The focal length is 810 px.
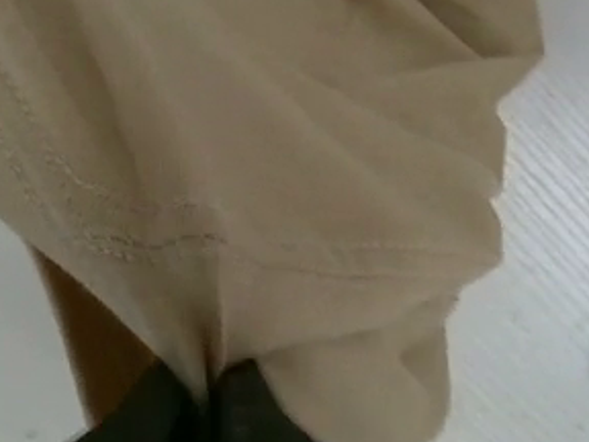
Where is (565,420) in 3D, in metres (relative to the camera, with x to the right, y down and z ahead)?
(0.104, 0.077, 0.316)

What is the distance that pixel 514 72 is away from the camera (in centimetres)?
30.7

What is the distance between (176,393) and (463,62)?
0.726ft

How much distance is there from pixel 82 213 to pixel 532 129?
0.692 ft

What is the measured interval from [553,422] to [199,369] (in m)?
0.229

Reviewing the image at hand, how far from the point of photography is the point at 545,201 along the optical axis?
0.315m

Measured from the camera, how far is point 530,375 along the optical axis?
317 mm

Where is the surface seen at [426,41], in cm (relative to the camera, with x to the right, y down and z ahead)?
(4.8, -6.5, 30.2)

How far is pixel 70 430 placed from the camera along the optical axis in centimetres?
33.7

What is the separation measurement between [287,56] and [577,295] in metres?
0.143

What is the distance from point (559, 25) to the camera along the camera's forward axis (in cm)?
31.3

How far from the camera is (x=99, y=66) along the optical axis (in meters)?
0.160

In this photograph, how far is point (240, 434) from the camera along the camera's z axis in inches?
3.80

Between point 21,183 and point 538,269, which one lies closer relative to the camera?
point 21,183

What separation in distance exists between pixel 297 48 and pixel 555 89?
10.2 centimetres

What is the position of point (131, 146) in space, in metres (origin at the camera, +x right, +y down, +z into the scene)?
(-0.032, -0.015, 0.157)

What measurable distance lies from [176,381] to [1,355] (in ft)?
0.814

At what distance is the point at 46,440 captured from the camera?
1.110 feet

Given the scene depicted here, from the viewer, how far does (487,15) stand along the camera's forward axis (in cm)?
30.6
